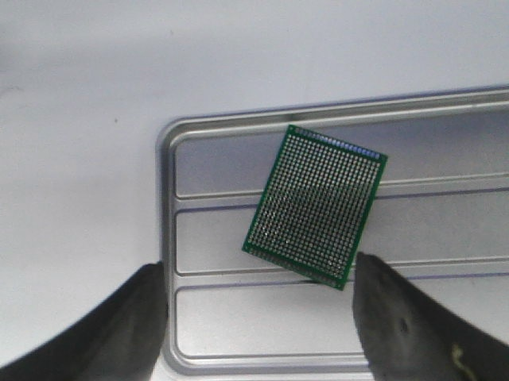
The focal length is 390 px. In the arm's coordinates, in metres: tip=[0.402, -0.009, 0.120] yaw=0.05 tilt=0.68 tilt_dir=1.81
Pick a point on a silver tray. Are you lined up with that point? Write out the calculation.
Silver tray: at (250, 319)
Spot straight below the gripper: (288, 293)
Offset right in the picture: about -0.022 m
Offset up in the picture: about -0.013 m
Picture right, in the arm's axes = (cos(yaw), sin(yaw)) = (cos(0.05), sin(0.05)) = (0.999, 0.050)
Picture up, in the arm's axes = (-sin(yaw), cos(yaw)) = (-0.050, 0.999)
Move = offset right * picture right + offset up * picture up = -0.022 * (0.999, 0.050) + (-0.013) * (-0.050, 0.999) = (-0.021, -0.014) m
Target = tip + move = (0.402, -0.009) + (-0.021, -0.014) = (0.381, -0.023) m
Distance to move = sqrt((-0.021)^2 + (-0.014)^2) = 0.025 m
Lined up (within 0.02 m)? 0.025 >= 0.02, so no
